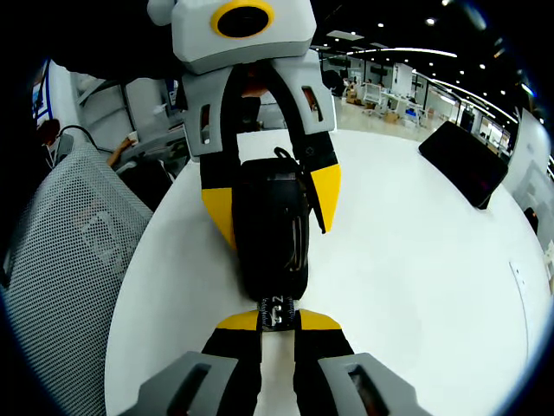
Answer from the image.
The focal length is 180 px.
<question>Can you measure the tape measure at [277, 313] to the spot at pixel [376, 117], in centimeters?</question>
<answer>424.5 cm</answer>
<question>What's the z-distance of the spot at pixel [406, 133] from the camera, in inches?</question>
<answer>96.5 in</answer>
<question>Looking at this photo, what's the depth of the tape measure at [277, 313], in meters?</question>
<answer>0.117 m</answer>
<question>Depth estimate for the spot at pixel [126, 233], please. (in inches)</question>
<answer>7.5 in</answer>
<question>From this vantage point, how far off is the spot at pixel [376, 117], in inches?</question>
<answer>120.1 in</answer>
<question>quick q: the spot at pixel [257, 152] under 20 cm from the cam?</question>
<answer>No</answer>
